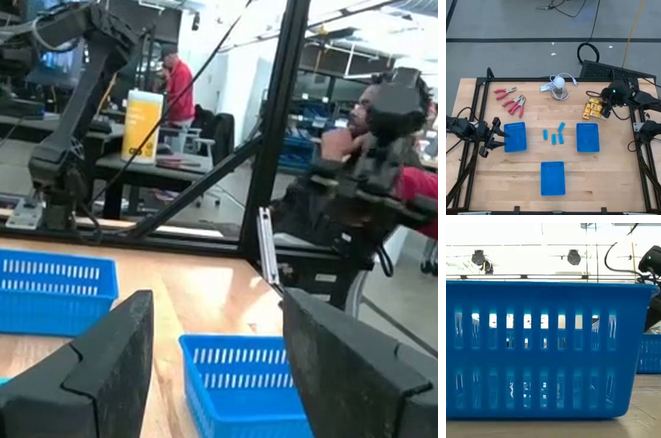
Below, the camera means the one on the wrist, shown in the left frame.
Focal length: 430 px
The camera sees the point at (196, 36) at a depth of 403.8cm.
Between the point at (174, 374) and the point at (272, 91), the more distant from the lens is the point at (272, 91).
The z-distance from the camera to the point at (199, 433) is 34.4cm.
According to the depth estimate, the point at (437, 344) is 244.0cm from the camera.
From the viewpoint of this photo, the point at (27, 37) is 55.8cm away.
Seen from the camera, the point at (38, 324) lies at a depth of 43.0cm.
